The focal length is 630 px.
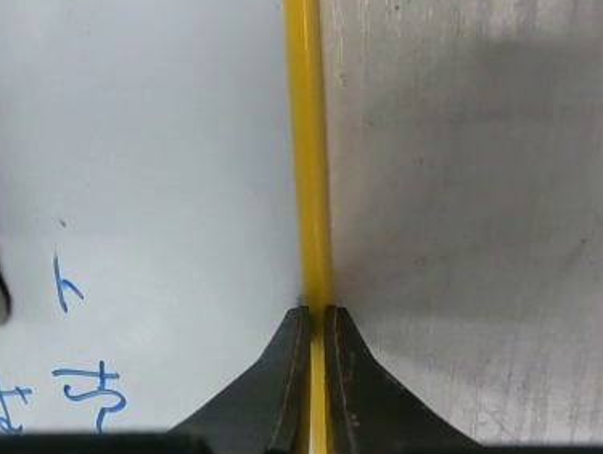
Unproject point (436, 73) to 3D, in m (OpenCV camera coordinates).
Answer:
(0.026, -0.030, 0.121)

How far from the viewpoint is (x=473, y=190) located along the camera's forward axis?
126 mm

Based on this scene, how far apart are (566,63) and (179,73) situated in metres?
0.084

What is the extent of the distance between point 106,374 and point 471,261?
4.94 inches

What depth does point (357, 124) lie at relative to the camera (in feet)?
0.433

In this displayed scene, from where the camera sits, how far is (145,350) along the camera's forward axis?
187 mm

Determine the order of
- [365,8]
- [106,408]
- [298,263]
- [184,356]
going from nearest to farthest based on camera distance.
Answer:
1. [365,8]
2. [298,263]
3. [184,356]
4. [106,408]

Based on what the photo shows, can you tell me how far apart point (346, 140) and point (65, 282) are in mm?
106

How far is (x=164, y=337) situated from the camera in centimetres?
18.1

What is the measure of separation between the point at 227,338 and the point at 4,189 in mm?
82

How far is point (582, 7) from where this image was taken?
0.349 ft

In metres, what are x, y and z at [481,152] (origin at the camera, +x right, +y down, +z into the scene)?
(0.035, -0.015, 0.123)

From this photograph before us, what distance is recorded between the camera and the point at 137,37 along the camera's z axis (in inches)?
5.85

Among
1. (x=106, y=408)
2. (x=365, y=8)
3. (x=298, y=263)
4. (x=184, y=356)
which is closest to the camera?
(x=365, y=8)

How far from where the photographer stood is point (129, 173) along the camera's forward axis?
165 mm

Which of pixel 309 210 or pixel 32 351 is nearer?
pixel 309 210

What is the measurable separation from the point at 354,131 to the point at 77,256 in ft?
0.319

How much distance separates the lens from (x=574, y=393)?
0.434ft

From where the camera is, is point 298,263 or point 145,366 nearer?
point 298,263

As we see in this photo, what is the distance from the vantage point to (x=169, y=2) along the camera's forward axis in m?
0.142

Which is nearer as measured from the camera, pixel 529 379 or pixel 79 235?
pixel 529 379

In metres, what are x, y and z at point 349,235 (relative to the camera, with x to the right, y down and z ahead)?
(0.011, 0.002, 0.142)

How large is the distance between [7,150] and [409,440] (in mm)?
153
